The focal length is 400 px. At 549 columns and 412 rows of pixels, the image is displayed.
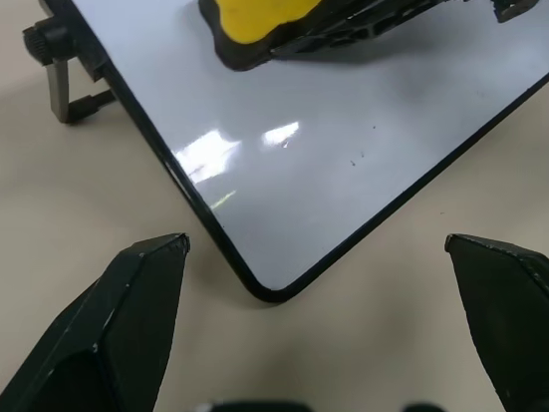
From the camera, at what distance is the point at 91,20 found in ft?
0.47

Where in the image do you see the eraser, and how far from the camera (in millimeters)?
(256,12), 141 millimeters

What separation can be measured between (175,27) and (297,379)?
0.14m

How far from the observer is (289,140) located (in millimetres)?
162

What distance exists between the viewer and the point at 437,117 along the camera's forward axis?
19.2 centimetres

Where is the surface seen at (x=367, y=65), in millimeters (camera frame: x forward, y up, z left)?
(182, 65, -43)

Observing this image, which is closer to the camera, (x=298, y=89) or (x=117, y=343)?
(x=117, y=343)

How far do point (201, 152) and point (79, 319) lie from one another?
94 mm

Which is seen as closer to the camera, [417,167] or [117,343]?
[117,343]

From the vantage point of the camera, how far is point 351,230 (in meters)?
0.16

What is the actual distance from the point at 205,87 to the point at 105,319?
0.367 feet

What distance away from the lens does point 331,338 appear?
14.2cm

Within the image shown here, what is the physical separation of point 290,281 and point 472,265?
0.240 ft

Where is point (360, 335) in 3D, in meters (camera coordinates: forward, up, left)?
(0.141, -0.047, -0.031)

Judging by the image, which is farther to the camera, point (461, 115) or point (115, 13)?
point (461, 115)

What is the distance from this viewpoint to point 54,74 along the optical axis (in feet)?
0.53

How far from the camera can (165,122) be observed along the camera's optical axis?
0.482ft

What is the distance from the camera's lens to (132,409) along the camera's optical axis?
0.220 ft

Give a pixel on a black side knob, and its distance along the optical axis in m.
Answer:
[43, 41], 0.134 m
